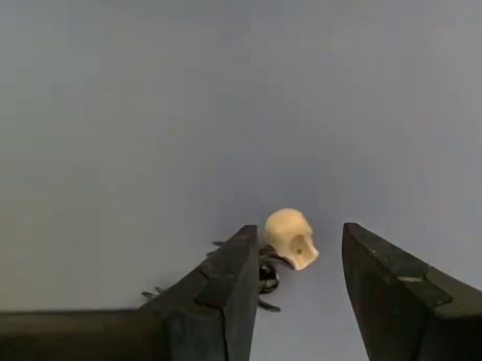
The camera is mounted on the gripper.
Prompt: Looking at the picture, what's the actual width of the white skull?
Response: Width-wise, the white skull comes in at 1.5 cm.

Prompt: Figure out the length of the white skull.
Response: End to end, the white skull spans about 2.3 cm.

Prompt: Along the viewing direction, how far away is the white skull?
Response: By my estimate, the white skull is 11.7 cm from the camera.

